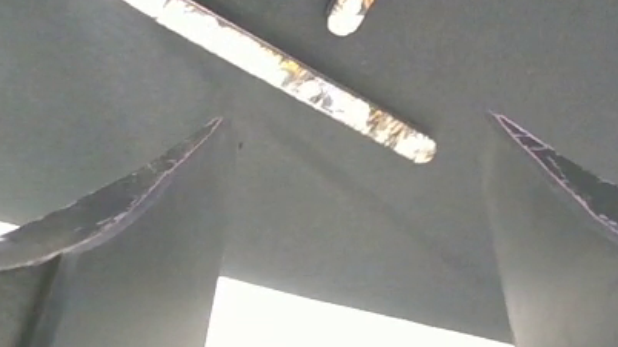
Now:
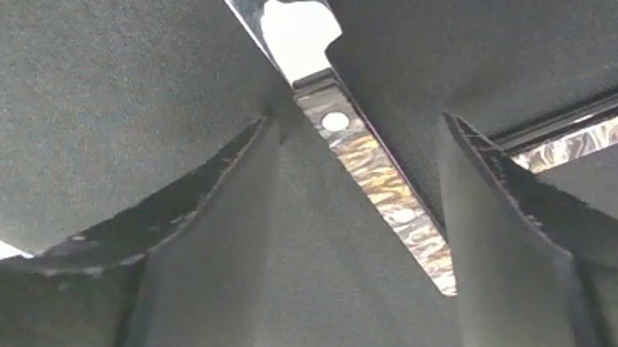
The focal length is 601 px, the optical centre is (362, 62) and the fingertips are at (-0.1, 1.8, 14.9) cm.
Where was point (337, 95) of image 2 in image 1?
[179, 4]
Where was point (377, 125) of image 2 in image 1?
[231, 17]
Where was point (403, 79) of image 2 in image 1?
out of view
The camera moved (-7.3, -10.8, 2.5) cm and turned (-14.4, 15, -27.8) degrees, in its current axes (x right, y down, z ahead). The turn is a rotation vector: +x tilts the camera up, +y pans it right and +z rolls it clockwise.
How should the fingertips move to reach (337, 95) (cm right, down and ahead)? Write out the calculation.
In image 1: (179, 4)
Lens distortion: small
With the camera's turn undone = (179, 4) rotated by (14.4, -15, 27.8) degrees = (71, -309)
Disparity in y = -309 − 95 = -404 px
Pixels from centre = -309 − 62 = -371 px
Depth = (focal length × move down − pixels from centre × move ahead) ÷ disparity = (601 × (-10.8) − (-371) × 2.5) ÷ (-404) = (-6490.8 − (-927.5)) ÷ (-404) = -5563.3 ÷ (-404) = 13.8 cm
Right of the camera = (x − centre x) × depth ÷ focal length = (337 − 362) × 13.8 ÷ 601 = -0.6 cm
Down from the camera = (y − centre y) × depth ÷ focal length = (95 − 62) × 13.8 ÷ 601 = 0.8 cm
Offset = (right, down, depth) − fingertips = (-0.6, 0.8, 13.8) − (-0.1, 1.8, 14.9) = (-0.5, -1.0, -1.1) cm
Is that point where the fingertips would close? maybe
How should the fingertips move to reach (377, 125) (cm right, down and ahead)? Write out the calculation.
In image 1: (231, 17)
Lens distortion: small
With the camera's turn undone = (231, 17) rotated by (14.4, -15, 27.8) degrees = (126, -257)
Disparity in y = -257 − 125 = -382 px
Pixels from centre = -257 − 62 = -319 px
Depth = (focal length × move down − pixels from centre × move ahead) ÷ disparity = (601 × (-10.8) − (-319) × 2.5) ÷ (-382) = (-6490.8 − (-797.5)) ÷ (-382) = -5693.3 ÷ (-382) = 14.9 cm
Right of the camera = (x − centre x) × depth ÷ focal length = (377 − 362) × 14.9 ÷ 601 = 0.4 cm
Down from the camera = (y − centre y) × depth ÷ focal length = (125 − 62) × 14.9 ÷ 601 = 1.6 cm
Offset = (right, down, depth) − fingertips = (0.4, 1.6, 14.9) − (-0.1, 1.8, 14.9) = (0.5, -0.2, 0.0) cm
Is that point where the fingertips would close? yes
